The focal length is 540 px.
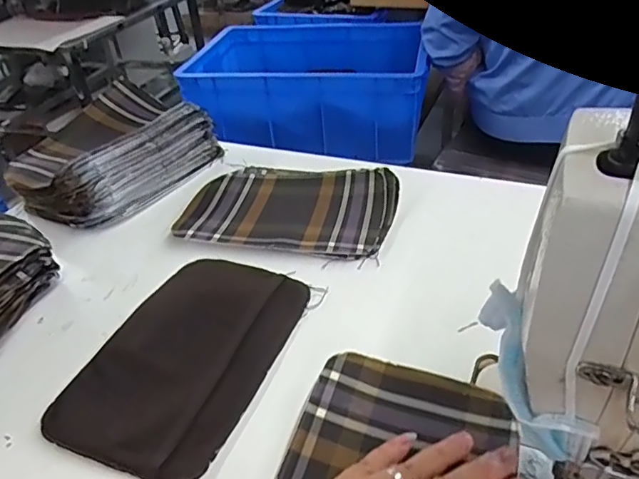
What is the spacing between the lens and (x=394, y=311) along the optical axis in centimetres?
44.6

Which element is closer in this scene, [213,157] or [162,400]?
[162,400]

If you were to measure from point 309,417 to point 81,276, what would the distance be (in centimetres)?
27.9

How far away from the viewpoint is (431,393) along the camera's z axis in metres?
0.358

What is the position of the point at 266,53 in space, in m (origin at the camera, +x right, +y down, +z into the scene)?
(-0.141, -0.495, 1.437)

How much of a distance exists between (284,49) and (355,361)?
1.204 m

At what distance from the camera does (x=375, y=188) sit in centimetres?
55.6

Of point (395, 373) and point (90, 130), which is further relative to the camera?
point (90, 130)

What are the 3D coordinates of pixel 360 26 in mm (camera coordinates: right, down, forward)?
(103, -537, 1361)

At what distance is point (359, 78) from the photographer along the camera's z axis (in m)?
1.075

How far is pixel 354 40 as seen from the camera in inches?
53.68

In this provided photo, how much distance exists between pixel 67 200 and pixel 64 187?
0.013 meters

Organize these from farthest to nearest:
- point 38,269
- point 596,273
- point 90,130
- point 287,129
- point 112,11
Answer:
point 112,11
point 287,129
point 90,130
point 38,269
point 596,273

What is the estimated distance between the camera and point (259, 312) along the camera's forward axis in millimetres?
430

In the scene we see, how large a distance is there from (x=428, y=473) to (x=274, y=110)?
95.3 centimetres

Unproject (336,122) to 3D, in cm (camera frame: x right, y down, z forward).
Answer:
(3.5, -24.5, 113.3)

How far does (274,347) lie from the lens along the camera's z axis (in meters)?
0.406

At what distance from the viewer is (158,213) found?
571 mm

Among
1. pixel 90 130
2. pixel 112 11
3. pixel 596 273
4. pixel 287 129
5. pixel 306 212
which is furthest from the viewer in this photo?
pixel 112 11

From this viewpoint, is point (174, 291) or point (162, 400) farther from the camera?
point (174, 291)

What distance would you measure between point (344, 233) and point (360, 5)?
1.108m

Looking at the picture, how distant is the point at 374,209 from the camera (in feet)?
1.759

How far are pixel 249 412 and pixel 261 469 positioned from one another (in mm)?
44
